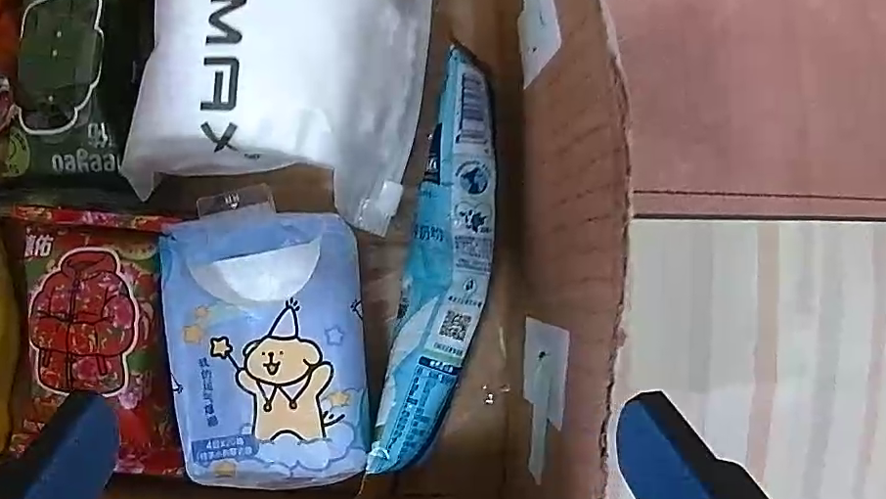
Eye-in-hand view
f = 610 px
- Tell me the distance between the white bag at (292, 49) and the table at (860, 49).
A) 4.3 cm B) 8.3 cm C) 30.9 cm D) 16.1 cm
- C
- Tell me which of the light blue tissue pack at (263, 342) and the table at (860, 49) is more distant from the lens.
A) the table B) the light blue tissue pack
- A
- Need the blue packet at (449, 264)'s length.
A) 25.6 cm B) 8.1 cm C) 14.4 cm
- C
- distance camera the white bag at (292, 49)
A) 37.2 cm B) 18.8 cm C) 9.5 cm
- B
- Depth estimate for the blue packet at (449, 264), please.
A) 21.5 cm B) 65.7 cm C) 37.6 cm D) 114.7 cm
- A
